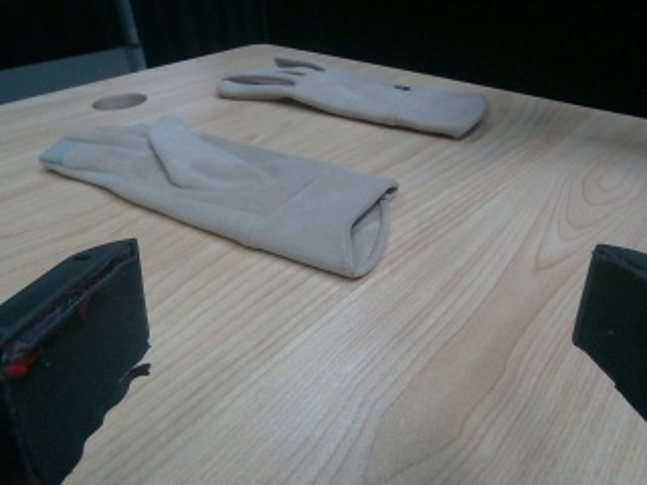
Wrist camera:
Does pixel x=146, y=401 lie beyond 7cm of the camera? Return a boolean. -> true
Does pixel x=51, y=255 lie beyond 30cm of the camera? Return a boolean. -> false
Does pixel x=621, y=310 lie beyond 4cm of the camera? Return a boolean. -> true
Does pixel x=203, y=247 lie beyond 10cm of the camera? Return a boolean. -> true
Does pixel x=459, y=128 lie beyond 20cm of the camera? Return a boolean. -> true
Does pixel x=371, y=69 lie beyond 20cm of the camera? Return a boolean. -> true
